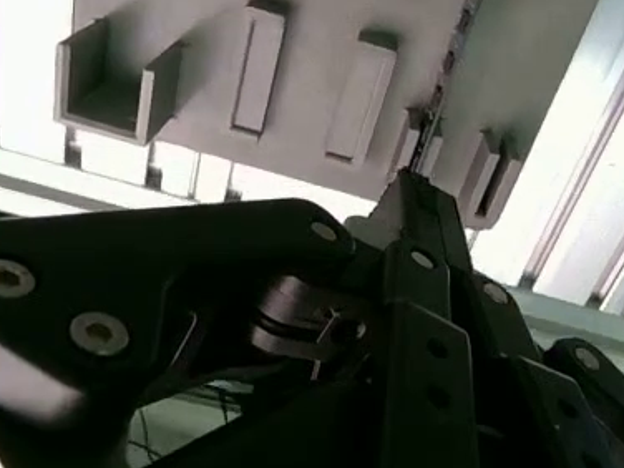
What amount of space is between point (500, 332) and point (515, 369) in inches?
0.57

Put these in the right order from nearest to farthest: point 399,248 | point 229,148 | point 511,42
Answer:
point 399,248 < point 511,42 < point 229,148

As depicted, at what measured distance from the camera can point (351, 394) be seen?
88 mm

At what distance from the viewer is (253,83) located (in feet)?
0.940

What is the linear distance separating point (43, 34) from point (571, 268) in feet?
0.899

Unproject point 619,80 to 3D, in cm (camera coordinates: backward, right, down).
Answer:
(-28.1, 13.6, -6.8)

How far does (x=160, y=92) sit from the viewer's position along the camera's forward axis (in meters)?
0.274

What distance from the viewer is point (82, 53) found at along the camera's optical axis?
10.77 inches

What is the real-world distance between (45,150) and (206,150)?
8.2 centimetres

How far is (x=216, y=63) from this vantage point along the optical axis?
293 mm

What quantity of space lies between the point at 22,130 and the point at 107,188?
0.046 m

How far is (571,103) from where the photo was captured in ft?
0.946

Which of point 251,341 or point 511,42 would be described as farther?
point 511,42

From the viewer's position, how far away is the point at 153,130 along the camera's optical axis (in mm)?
280

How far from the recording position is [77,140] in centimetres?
32.8

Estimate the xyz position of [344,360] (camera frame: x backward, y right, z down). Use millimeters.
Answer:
(-106, 5, 21)

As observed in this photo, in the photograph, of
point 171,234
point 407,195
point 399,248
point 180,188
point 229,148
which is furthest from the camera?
point 180,188

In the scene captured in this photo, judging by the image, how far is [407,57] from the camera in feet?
0.926

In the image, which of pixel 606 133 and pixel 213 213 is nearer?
pixel 213 213

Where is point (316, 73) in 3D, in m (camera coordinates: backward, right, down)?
(-0.290, 0.002, -0.070)

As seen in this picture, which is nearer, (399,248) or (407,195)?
(399,248)

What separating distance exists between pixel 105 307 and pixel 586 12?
25.1 cm

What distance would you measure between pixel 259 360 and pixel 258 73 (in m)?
0.195
